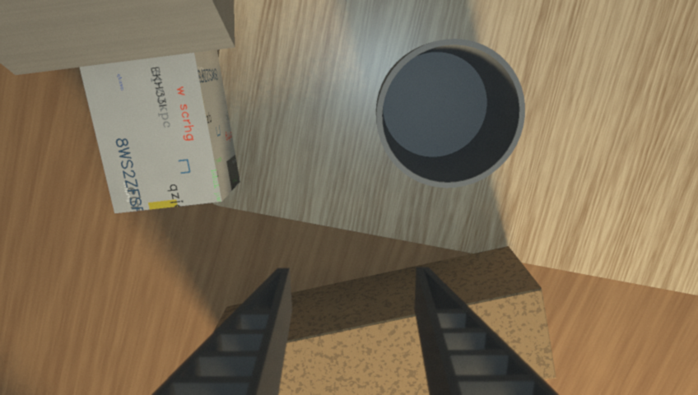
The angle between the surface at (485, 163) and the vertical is 1°.
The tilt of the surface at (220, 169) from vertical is 1°.
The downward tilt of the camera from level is 75°.
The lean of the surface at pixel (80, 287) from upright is 90°.
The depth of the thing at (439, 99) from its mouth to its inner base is 53 mm.
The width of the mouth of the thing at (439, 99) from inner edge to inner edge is 62 mm.
